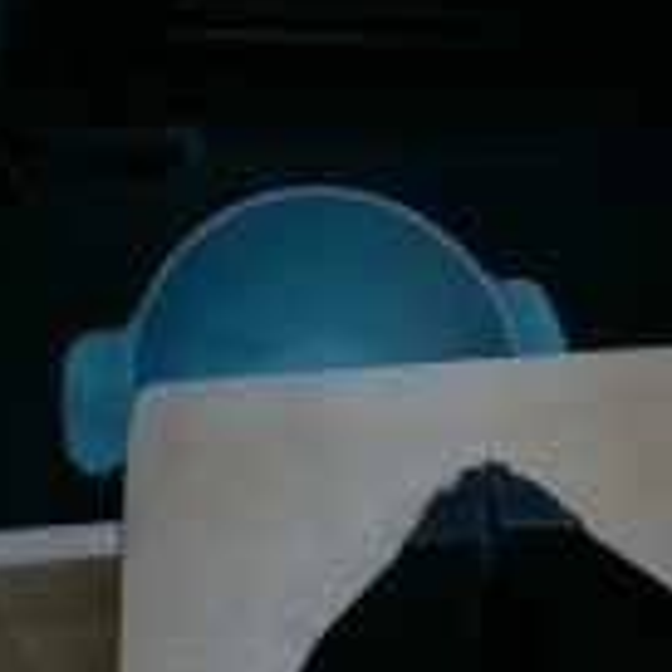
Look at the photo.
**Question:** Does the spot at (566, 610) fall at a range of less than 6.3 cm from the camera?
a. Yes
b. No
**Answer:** b

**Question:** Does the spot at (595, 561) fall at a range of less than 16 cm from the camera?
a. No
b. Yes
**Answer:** b

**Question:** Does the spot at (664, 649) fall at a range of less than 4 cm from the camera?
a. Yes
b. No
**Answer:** b

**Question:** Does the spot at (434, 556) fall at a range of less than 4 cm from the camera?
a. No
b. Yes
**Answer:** a

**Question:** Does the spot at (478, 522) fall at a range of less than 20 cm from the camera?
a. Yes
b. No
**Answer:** a

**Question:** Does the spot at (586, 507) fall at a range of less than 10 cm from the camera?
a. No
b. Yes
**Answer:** a

